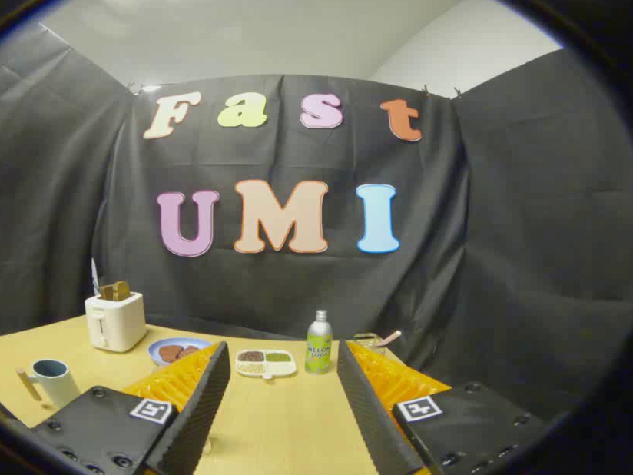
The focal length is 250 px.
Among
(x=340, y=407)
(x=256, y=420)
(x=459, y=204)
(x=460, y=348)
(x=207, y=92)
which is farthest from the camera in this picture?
(x=207, y=92)

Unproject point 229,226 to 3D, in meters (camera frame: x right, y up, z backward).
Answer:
(-0.340, 0.052, -0.944)

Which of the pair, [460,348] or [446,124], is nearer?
[460,348]

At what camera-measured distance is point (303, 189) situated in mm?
966

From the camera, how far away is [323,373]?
543mm

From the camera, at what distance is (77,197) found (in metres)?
0.763

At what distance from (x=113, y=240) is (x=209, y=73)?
1.194m

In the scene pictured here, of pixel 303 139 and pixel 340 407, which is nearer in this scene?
pixel 340 407

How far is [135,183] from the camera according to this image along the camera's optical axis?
96.9 cm

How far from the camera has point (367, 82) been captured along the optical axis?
3.437 feet

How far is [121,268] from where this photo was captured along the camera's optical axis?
0.920 m

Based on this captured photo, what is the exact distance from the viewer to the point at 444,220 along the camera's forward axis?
92.9 cm

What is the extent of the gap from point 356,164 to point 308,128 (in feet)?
0.913

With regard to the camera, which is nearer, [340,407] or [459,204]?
[340,407]

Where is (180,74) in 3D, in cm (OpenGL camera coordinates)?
(-78.2, 115.5, -104.3)

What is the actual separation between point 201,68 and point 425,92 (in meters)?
1.280

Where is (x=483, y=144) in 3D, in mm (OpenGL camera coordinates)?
(696, 435, -796)

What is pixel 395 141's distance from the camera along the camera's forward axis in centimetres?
100.3

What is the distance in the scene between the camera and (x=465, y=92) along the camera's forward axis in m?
0.832

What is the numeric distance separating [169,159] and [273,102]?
1.920ft

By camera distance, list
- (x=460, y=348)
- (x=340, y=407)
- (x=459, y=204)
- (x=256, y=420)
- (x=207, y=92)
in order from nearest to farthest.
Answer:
(x=256, y=420)
(x=340, y=407)
(x=460, y=348)
(x=459, y=204)
(x=207, y=92)

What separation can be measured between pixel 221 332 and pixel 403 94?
1529 mm

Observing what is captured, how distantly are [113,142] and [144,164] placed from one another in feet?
1.080
